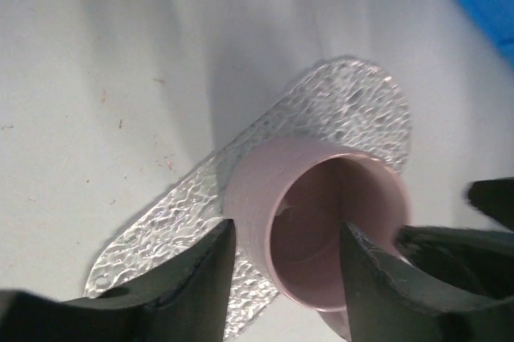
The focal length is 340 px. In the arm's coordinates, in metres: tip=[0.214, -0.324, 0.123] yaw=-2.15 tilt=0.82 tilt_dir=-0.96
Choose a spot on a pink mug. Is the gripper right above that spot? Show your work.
Pink mug: pixel (308, 185)
Spot straight below the gripper: (270, 222)
Gap right in the image ≈ 0.056 m
Gap up in the image ≈ 0.008 m
Image right, in the arm's axes = (cos(yaw), sin(yaw)) = (cos(-2.15), sin(-2.15)) = (-0.547, -0.837)
Image up, in the arm's axes = (-sin(yaw), cos(yaw)) = (0.837, -0.547)
Move = gap right × image right + gap up × image up = 0.056 × (-0.547, -0.837) + 0.008 × (0.837, -0.547) = (-0.024, -0.051) m
Goal = tip + move = (0.214, -0.324) + (-0.024, -0.051) = (0.190, -0.375) m
Distance to move = √((-0.024)² + (-0.051)²) = 0.056 m
Lined up (within 0.02 m)? 0.056 ≥ 0.02, so no
